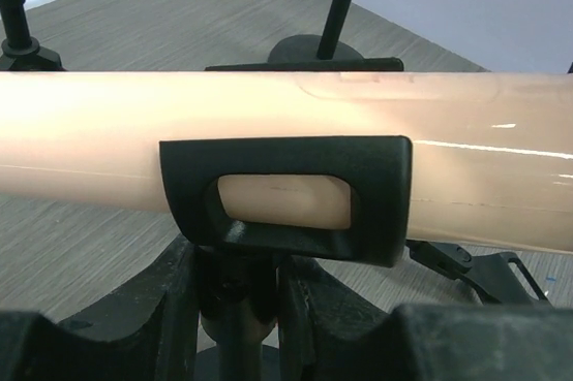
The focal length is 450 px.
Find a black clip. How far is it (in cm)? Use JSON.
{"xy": [368, 160], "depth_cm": 7.3}
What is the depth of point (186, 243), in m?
0.129
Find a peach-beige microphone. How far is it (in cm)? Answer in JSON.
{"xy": [547, 160], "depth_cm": 7.0}
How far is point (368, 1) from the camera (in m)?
0.591
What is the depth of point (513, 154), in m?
0.071
